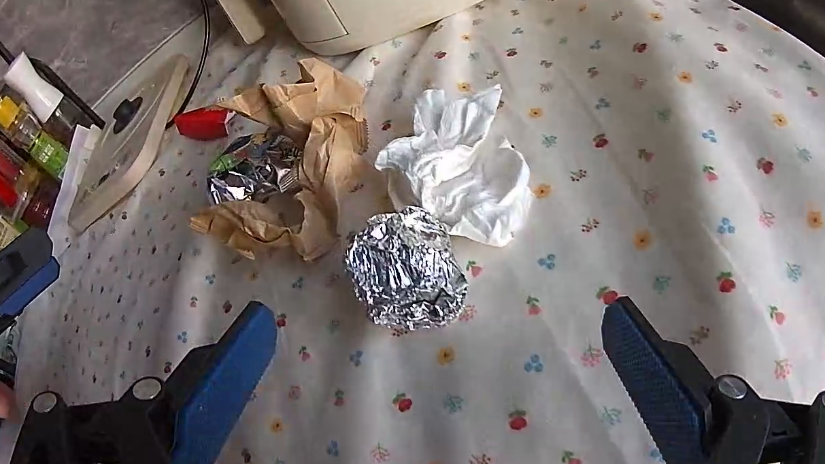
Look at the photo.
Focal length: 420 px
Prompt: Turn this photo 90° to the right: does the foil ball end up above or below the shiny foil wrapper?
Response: below

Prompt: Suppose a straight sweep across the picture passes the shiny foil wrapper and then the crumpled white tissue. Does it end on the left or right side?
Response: right

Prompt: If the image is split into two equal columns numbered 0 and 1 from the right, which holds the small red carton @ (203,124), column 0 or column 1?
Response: column 1

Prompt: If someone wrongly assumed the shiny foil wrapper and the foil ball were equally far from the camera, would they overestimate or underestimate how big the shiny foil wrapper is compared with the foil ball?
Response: underestimate

